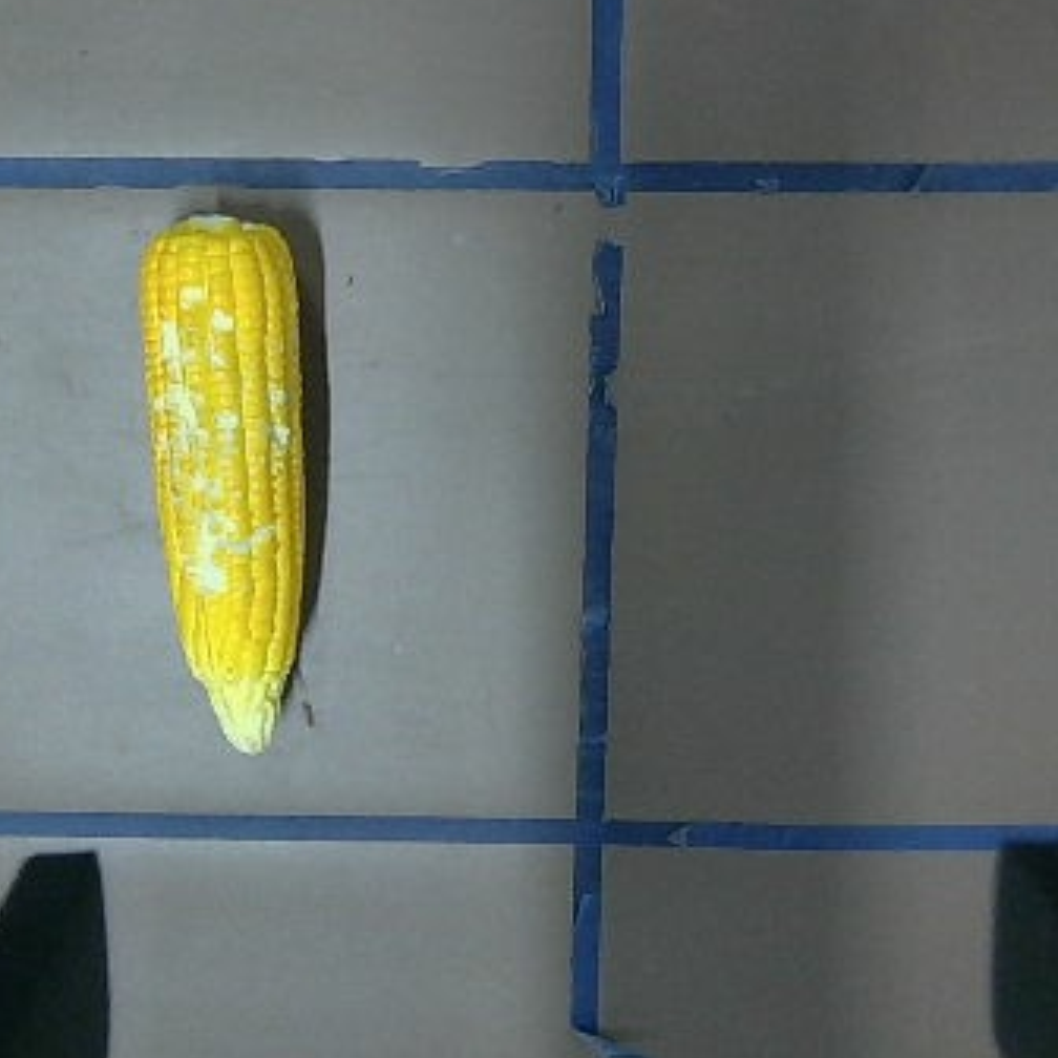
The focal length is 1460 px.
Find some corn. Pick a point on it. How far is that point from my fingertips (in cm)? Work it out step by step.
Where the fingertips would meet: at (536, 880), depth ≈ 16.0 cm
Corn: at (215, 272), depth ≈ 45.8 cm
Ahead = object depth − fingertip depth = 45.8 − 16.0 = 29.8 cm
Right of the fingertips ≈ -7.9 cm
Down from the fingertips ≈ -8.3 cm
Straight-line distance = √(ahead² + right² + down²) = √(29.8² + (-7.9)² + (-8.3)²) = 31.9 cm
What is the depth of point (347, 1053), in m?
0.556
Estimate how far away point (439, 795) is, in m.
0.535
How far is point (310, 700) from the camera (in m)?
0.529
